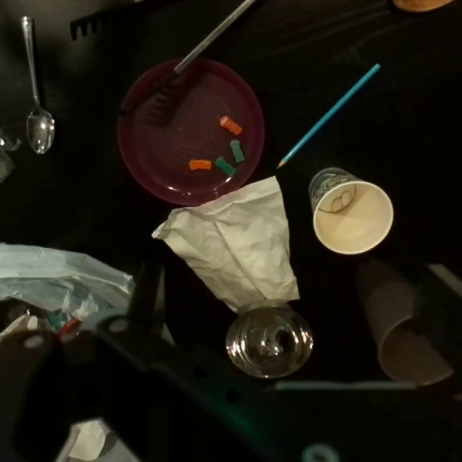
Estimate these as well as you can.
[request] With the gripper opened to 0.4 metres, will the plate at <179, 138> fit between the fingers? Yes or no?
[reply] Yes.
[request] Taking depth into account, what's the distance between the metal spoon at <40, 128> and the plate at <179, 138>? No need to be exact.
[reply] Roughly 18 centimetres.
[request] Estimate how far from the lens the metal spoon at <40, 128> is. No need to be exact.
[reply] Roughly 61 centimetres.
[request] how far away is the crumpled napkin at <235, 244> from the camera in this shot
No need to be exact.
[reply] Roughly 66 centimetres.
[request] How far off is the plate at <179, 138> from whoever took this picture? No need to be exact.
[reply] Roughly 61 centimetres.
